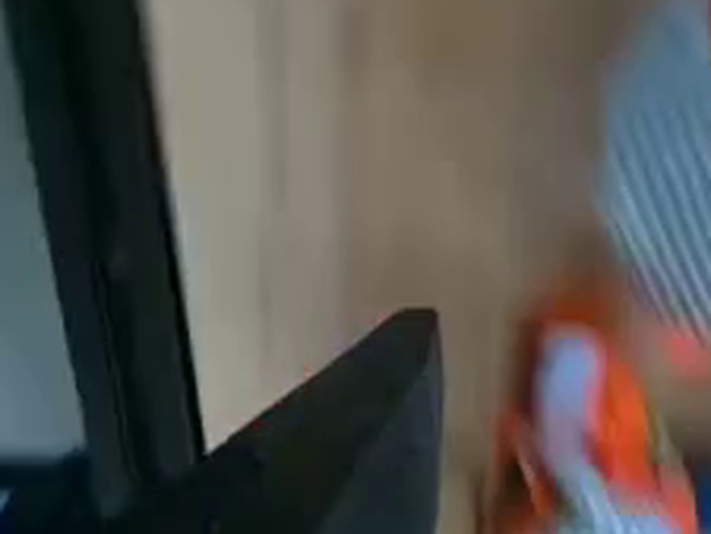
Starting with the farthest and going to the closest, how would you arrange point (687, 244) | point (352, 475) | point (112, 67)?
point (112, 67), point (687, 244), point (352, 475)

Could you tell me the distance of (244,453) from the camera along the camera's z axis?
7.5 cm

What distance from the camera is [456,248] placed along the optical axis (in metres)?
0.166

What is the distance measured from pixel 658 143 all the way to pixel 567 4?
25 millimetres

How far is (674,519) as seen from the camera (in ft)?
0.525

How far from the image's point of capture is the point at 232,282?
0.178 m

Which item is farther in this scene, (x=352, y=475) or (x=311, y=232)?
(x=311, y=232)

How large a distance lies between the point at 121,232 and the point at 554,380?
0.247 ft

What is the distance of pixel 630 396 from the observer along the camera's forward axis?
15.0 cm

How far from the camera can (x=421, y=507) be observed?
9.3cm

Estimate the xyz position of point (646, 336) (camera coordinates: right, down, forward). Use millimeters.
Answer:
(48, 12, 166)

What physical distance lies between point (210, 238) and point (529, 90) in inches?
2.30

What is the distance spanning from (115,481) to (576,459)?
91 mm

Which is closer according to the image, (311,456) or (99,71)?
(311,456)

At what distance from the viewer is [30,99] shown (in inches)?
6.60

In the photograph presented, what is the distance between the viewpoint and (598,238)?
6.31 inches

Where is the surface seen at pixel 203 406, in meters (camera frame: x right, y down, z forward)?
(-0.026, 0.024, 0.191)

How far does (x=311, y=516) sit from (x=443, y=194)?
3.97 inches

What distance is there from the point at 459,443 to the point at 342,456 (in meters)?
0.112

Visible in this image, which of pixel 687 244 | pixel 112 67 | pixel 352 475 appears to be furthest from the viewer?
pixel 112 67

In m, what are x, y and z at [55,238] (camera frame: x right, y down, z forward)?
(-0.048, -0.005, 0.180)

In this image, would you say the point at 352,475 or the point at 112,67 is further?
the point at 112,67

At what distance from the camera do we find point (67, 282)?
0.601ft
